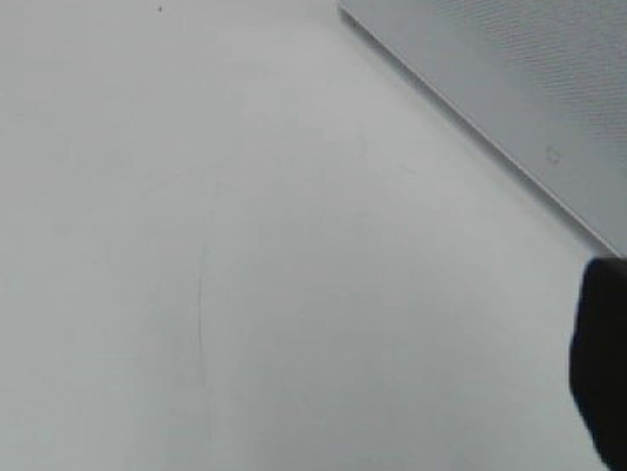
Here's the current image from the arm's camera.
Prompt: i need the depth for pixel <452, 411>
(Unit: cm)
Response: 38.6 centimetres.

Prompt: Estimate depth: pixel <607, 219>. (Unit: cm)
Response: 41.9 centimetres.

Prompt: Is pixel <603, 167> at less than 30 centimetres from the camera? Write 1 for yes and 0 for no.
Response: 0

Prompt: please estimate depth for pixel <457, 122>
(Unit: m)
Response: 0.489 metres.

